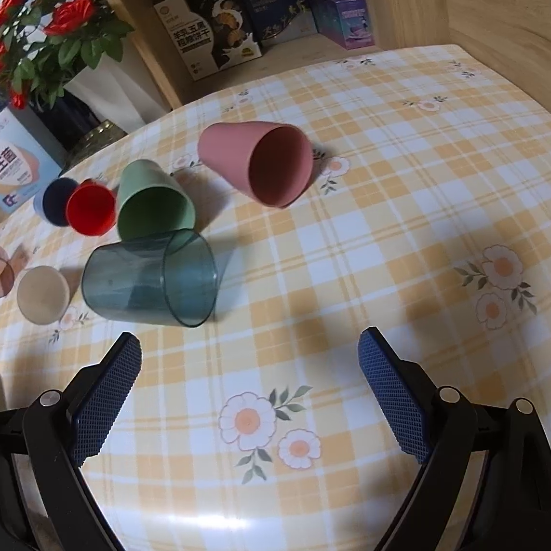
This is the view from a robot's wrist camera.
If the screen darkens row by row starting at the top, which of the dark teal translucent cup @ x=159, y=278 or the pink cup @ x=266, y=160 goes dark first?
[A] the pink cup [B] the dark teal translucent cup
[A]
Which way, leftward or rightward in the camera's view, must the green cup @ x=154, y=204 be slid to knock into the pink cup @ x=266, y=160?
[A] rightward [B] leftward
[A]
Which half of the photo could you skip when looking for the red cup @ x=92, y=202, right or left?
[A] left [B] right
[B]
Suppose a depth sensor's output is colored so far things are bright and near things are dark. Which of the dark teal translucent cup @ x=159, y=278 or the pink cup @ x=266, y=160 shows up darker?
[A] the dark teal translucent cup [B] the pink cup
[A]
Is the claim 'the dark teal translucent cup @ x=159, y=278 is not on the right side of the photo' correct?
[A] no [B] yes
[B]
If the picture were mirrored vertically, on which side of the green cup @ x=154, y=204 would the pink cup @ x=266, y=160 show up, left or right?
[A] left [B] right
[B]
